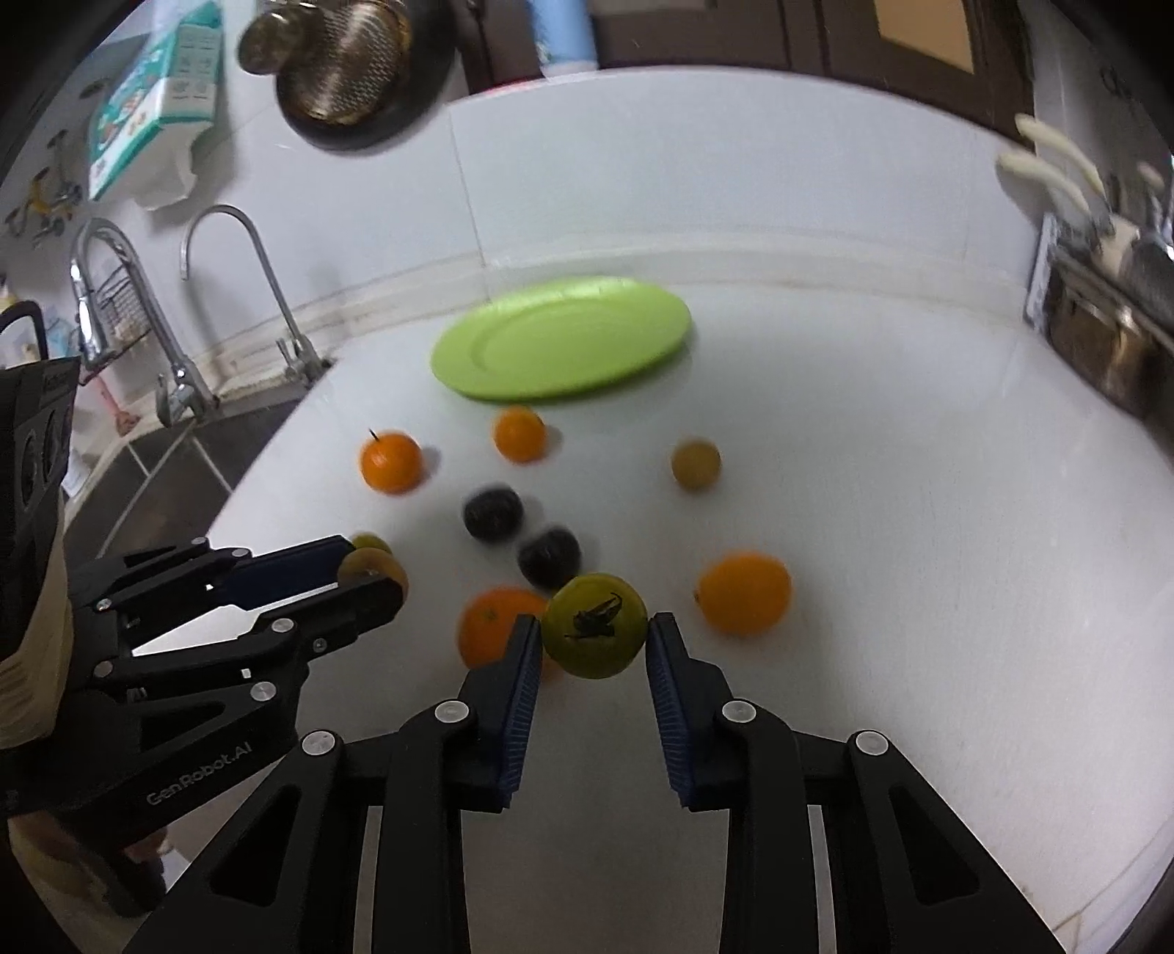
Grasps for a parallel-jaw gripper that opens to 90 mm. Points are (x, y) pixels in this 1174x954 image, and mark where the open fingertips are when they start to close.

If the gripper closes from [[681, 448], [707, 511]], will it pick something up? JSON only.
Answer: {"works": true}

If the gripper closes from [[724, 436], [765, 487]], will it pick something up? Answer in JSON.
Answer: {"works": false, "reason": "misses"}

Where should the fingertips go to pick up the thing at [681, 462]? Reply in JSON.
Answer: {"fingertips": [[632, 486], [756, 467]]}

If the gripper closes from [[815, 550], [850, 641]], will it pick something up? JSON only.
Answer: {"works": false, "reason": "misses"}

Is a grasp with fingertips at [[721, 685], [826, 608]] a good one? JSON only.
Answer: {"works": false, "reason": "slips"}

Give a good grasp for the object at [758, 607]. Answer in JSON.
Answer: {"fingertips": [[723, 556], [753, 671]]}

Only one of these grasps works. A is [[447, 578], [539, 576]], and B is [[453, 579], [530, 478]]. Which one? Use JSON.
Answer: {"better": "B", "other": "misses"}

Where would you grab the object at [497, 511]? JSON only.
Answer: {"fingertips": [[437, 545], [564, 507]]}

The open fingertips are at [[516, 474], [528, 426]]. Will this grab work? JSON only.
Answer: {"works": true}

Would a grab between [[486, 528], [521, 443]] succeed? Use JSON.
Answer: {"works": false, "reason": "finger_hits_object"}

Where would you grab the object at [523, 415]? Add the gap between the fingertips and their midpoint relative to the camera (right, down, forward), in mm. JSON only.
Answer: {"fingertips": [[481, 454], [566, 442]], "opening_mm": 53, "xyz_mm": [-42, -34, 268]}

